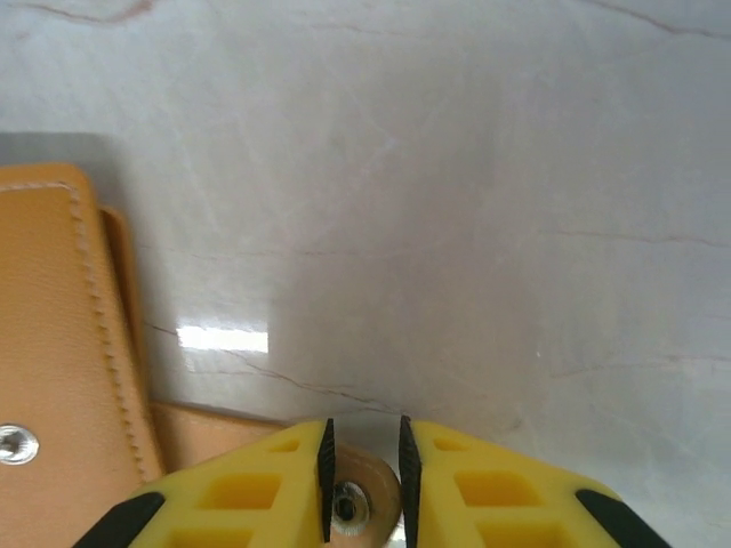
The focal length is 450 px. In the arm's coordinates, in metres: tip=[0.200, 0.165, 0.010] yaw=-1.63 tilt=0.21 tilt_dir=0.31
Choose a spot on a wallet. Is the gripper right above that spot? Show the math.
Wallet: at (85, 436)
Spot straight below the gripper: (367, 441)
Error right in the picture ≈ -0.059 m
Error up in the picture ≈ 0.002 m
Picture right, in the arm's axes = (cos(yaw), sin(yaw)) = (cos(-1.63), sin(-1.63)) = (-0.059, -0.998)
Picture up, in the arm's axes = (-sin(yaw), cos(yaw)) = (0.998, -0.059)
Move = error right × picture right + error up × picture up = -0.059 × (-0.059, -0.998) + 0.002 × (0.998, -0.059) = (0.005, 0.059) m
Target = tip + move = (0.200, 0.165) + (0.005, 0.059) = (0.205, 0.224) m
Distance to move = √(0.005² + 0.059²) = 0.059 m
Lined up (within 0.02 m)? 0.059 ≥ 0.02, so no
